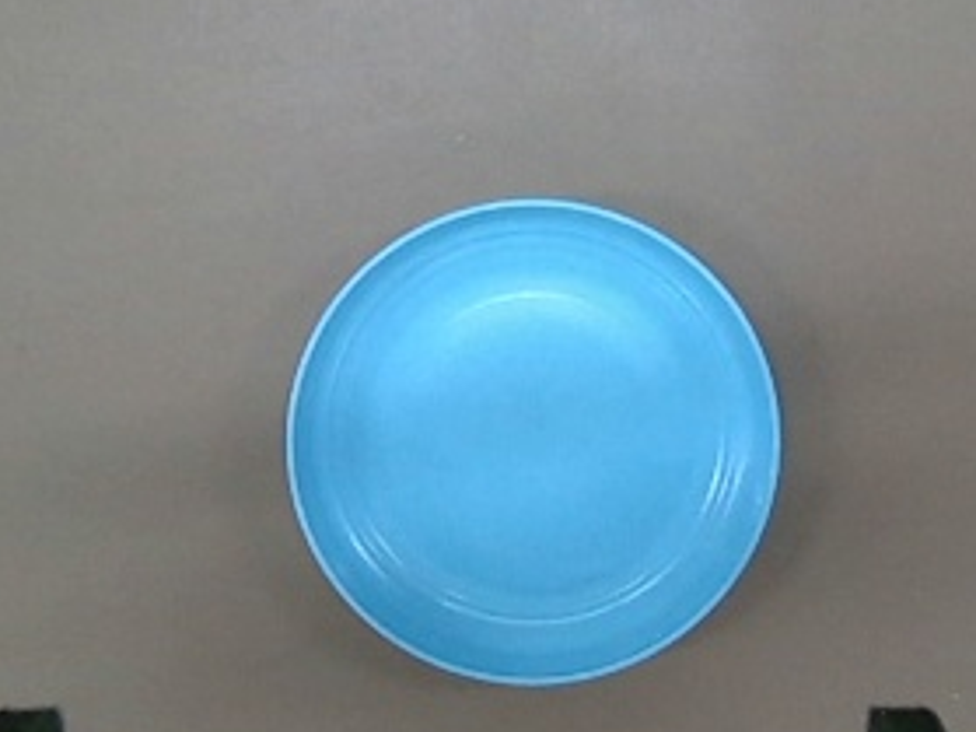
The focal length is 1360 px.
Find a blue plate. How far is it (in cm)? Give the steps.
Pixel: (533, 404)
Endpoints: (362, 614), (705, 270)
Size in the image = sqrt((705 - 362)**2 + (614 - 270)**2) = 486 px
Physical size ~ 19.8 cm
Depth = focal length * physical size / size in the image = 1360 * 19.8 / 486 = 55.4 cm
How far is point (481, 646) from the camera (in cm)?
55.7
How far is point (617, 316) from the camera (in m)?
0.561
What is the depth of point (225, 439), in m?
0.566
